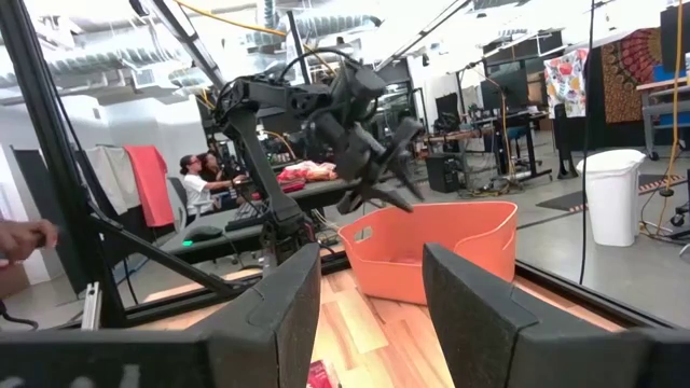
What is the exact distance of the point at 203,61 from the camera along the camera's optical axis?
3.544 metres

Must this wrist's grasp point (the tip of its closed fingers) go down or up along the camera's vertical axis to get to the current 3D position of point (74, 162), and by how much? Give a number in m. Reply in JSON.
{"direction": "up", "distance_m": 0.081}

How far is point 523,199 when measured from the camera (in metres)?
3.809

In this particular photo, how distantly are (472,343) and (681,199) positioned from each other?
12.667 feet

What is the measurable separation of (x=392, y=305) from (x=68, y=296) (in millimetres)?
3888

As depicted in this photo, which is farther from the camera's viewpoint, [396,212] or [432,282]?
[396,212]

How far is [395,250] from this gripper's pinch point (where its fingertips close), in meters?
0.617

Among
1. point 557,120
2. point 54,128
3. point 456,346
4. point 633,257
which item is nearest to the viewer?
point 456,346

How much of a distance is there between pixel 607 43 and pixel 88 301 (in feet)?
18.837

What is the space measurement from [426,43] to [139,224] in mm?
4660

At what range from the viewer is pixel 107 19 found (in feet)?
12.007

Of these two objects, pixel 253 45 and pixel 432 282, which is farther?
pixel 253 45

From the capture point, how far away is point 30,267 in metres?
3.711

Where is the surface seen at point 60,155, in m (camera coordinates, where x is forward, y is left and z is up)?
(0.623, 0.508, 0.073)

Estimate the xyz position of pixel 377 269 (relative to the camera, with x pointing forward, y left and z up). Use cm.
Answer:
(55.9, -5.7, -11.8)

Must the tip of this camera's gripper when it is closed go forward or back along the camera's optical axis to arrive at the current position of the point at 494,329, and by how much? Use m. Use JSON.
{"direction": "back", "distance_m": 0.042}

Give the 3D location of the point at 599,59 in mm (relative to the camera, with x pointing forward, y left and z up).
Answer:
(4439, -3310, 1753)

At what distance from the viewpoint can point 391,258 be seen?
0.712 meters

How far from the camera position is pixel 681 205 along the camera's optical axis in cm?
271.8

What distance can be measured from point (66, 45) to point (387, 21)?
3.789 meters

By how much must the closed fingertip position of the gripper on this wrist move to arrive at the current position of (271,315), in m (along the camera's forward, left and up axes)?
(-0.048, 0.023, -0.003)

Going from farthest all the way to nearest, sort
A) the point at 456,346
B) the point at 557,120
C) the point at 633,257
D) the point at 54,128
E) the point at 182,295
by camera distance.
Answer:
the point at 557,120 > the point at 633,257 > the point at 182,295 > the point at 54,128 > the point at 456,346

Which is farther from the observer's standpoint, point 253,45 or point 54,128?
point 253,45

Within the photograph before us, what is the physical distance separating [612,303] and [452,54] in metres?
5.452

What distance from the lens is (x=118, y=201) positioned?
392.6cm

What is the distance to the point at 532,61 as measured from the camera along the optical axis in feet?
15.213

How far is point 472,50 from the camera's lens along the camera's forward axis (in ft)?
16.847
